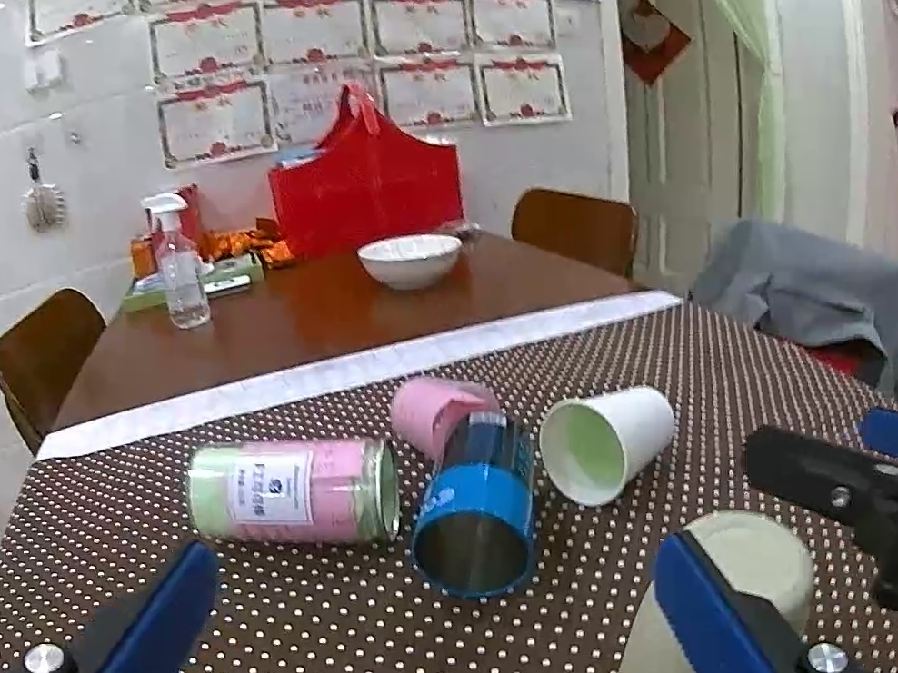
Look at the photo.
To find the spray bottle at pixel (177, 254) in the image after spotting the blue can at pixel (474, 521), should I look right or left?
left
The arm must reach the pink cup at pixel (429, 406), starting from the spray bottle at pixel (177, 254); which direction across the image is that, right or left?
right
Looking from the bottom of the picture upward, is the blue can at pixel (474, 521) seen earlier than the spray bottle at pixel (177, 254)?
yes
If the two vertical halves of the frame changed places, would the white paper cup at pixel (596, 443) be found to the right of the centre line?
no
